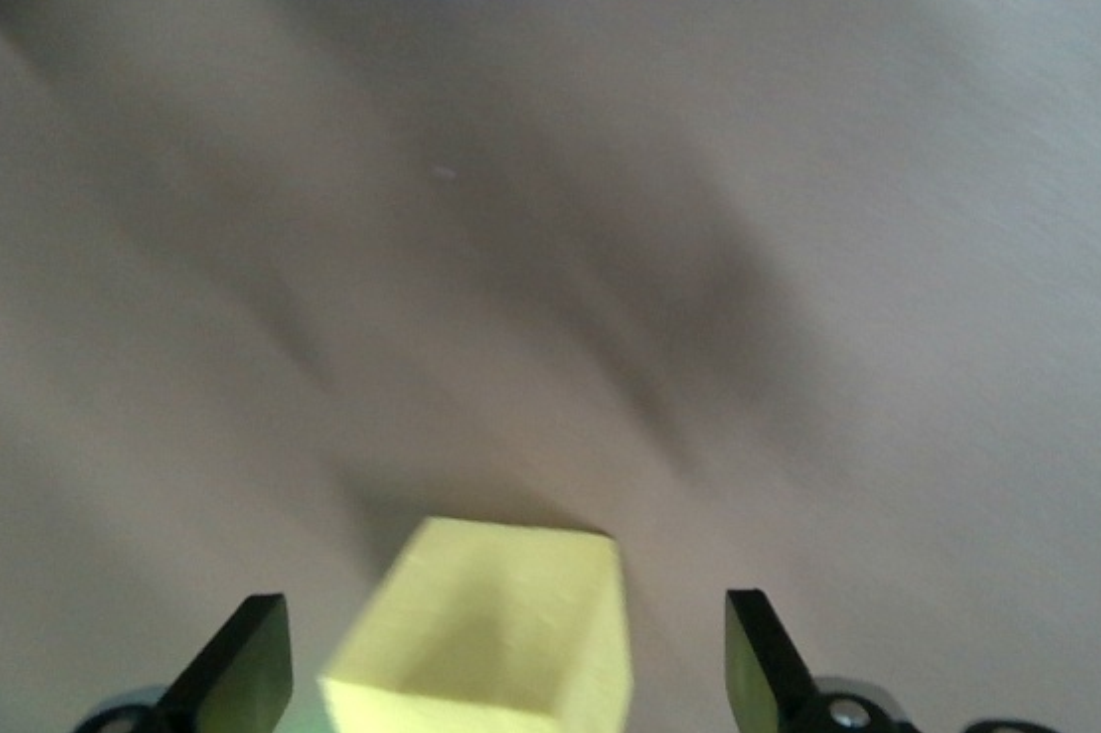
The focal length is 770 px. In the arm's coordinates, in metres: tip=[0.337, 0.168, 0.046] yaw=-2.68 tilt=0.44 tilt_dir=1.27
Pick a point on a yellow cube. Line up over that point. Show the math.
Yellow cube: pixel (495, 678)
Going straight down, the gripper lands at: (574, 470)
Offset right in the image ~ -0.003 m
Offset up in the image ~ -0.020 m
Image right, in the arm's axes = (cos(yaw), sin(yaw)) = (cos(-2.68), sin(-2.68)) = (-0.895, -0.445)
Image up, in the arm's axes = (-sin(yaw), cos(yaw)) = (0.445, -0.895)
Move = offset right * image right + offset up * image up = -0.003 * (-0.895, -0.445) + (-0.020) * (0.445, -0.895) = (-0.006, 0.019) m
Goal = tip + move = (0.337, 0.168) + (-0.006, 0.019) = (0.331, 0.187) m
Distance to move = sqrt((-0.006)**2 + 0.019**2) = 0.01992 m
Lined up to begin with (within 0.02 m)? 0.01992 < 0.02, so yes
